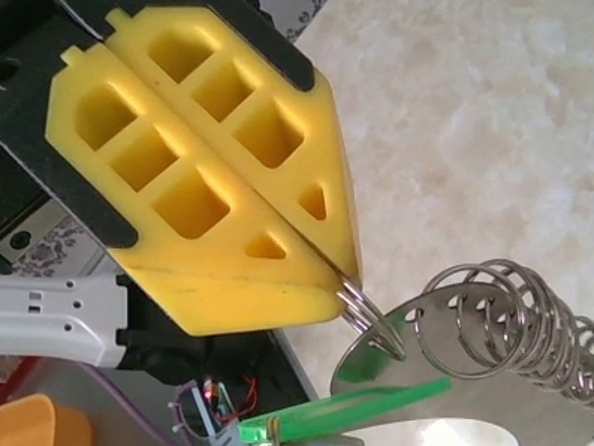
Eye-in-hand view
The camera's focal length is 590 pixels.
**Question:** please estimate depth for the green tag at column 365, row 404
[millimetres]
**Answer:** 94 millimetres

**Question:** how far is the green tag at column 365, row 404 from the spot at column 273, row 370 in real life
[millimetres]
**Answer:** 443 millimetres

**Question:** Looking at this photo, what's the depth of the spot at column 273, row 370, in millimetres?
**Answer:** 524 millimetres

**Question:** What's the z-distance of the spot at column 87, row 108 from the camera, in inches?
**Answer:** 4.2 inches

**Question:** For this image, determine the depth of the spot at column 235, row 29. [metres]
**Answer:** 0.113 metres

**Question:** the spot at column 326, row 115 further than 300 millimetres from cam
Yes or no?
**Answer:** no

